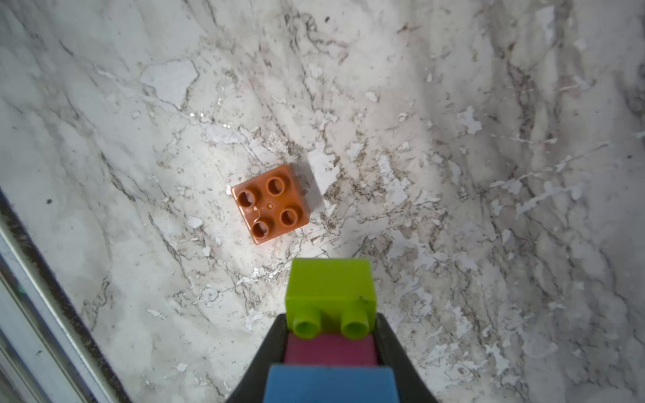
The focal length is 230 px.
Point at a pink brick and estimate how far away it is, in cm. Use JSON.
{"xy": [330, 350], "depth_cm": 7.5}
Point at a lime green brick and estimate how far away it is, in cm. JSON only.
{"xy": [330, 301], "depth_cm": 7.4}
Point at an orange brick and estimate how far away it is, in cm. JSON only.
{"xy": [269, 197], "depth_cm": 11.7}
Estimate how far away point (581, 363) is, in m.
0.164
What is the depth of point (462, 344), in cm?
15.9
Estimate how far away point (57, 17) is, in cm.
11.8
